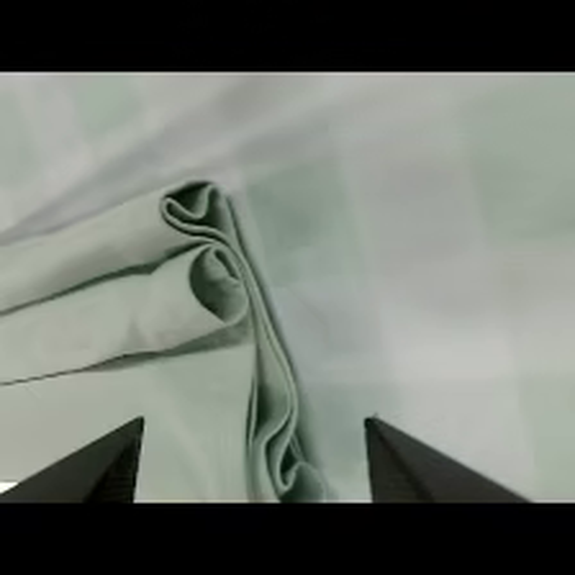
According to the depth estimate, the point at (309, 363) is 0.23m from the camera.
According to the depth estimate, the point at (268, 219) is 0.22m from the camera.
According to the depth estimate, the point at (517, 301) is 0.17m from the camera.
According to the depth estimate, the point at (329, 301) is 0.21m from the camera.
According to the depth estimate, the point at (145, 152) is 0.24m from the camera.
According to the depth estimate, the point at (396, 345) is 0.20m from the camera.
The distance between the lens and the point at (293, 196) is 0.21m.
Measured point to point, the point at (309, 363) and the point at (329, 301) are 0.03m apart.
